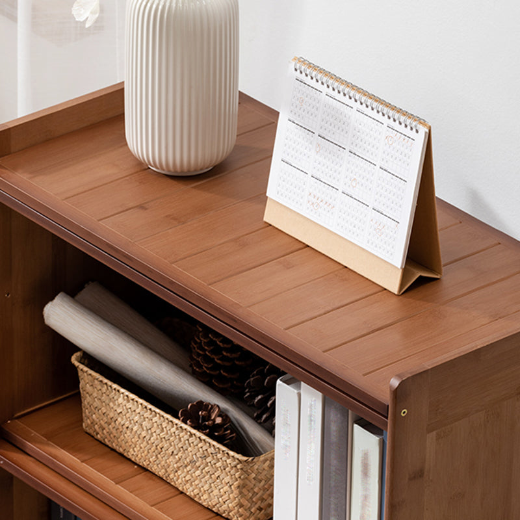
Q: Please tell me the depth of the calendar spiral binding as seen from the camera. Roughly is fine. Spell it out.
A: Six feet
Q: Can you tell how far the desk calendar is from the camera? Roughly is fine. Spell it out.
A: Six feet
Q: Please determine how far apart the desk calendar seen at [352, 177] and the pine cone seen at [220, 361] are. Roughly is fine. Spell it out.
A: One foot
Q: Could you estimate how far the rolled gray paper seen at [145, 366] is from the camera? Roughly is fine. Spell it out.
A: Seven feet
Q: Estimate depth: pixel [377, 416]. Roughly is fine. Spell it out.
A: Five feet
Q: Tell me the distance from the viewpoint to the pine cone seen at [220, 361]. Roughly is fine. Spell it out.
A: Six feet
